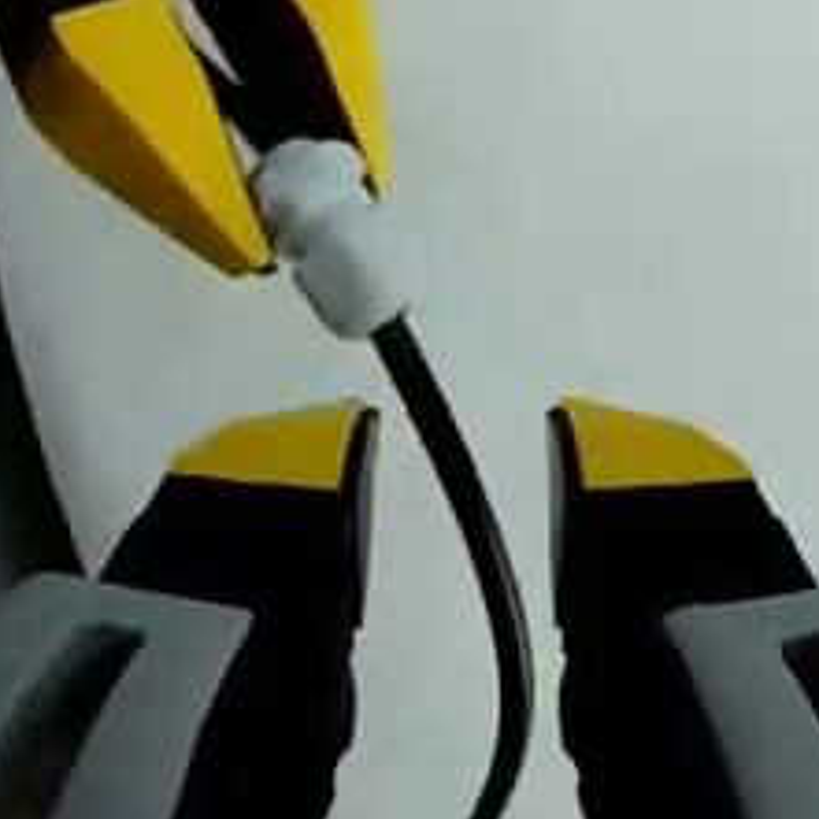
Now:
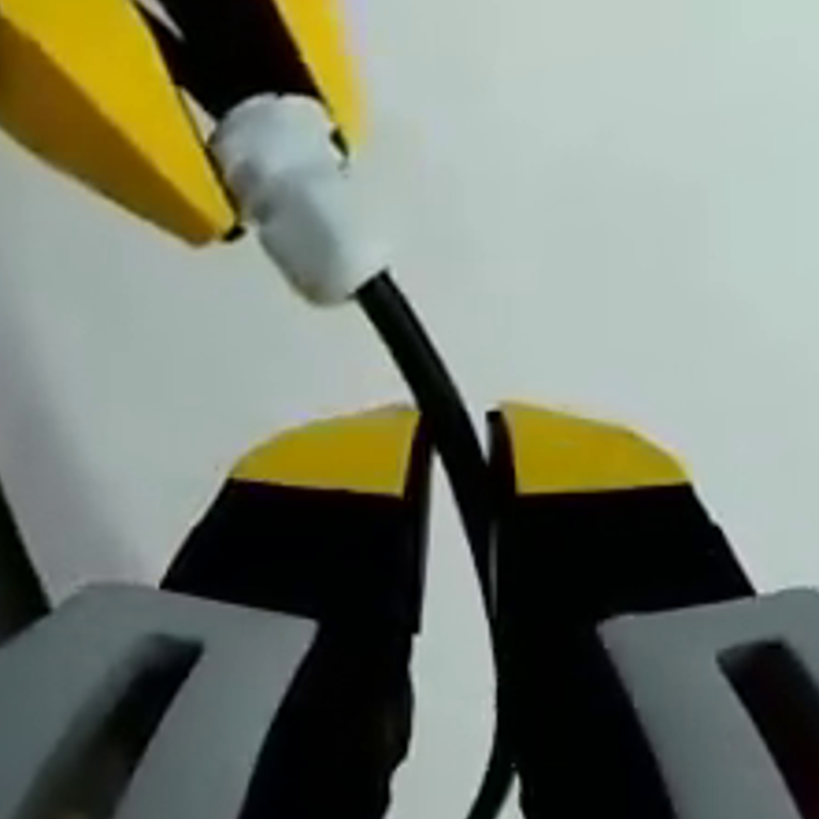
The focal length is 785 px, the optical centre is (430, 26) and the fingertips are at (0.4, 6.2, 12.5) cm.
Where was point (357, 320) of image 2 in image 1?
[371, 355]
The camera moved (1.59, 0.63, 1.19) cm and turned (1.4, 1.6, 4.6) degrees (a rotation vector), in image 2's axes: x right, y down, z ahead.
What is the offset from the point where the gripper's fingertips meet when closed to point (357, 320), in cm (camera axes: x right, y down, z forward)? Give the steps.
Match in image 1: (371, 355)
Lens distortion: too large to triangulate
Depth ≈ 31.3 cm
Right of the camera ≈ -3.1 cm
Down from the camera ≈ 12.4 cm
From the fingertips = (right, down, depth) - fingertips = (-3.1, 12.4, 31.3) - (0.4, 6.2, 12.5) = (-3.5, 6.2, 18.8) cm
Between the fingers? no
